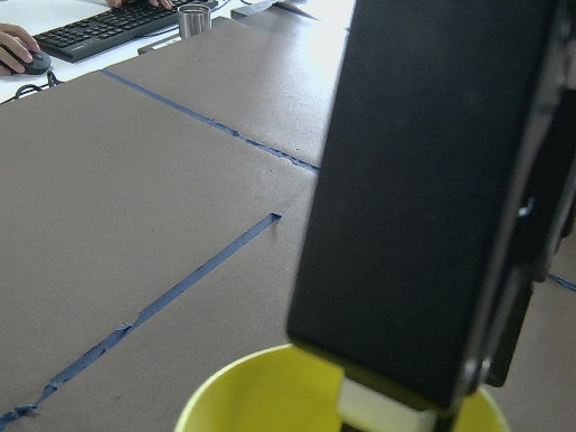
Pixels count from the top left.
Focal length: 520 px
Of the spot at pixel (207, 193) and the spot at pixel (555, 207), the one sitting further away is the spot at pixel (207, 193).
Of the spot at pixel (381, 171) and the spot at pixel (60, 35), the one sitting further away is the spot at pixel (60, 35).
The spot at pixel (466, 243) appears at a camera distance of 9.8 cm.
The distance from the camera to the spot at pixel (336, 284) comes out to 10.9 cm.
